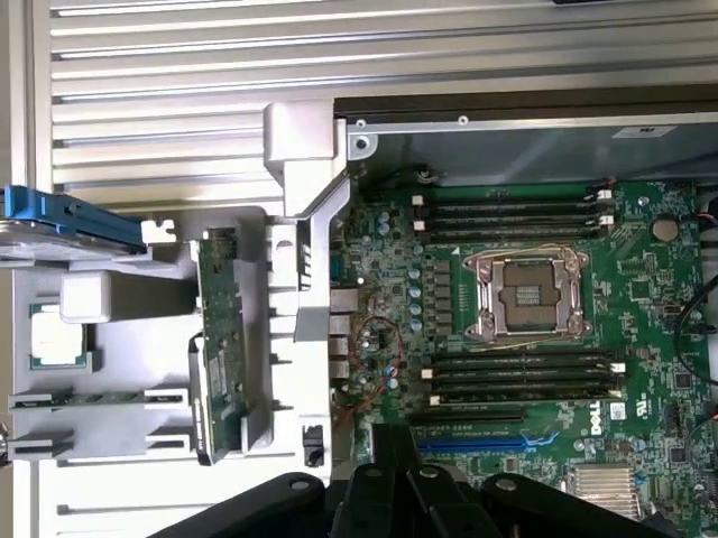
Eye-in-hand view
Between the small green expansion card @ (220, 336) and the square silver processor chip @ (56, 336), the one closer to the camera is the small green expansion card.
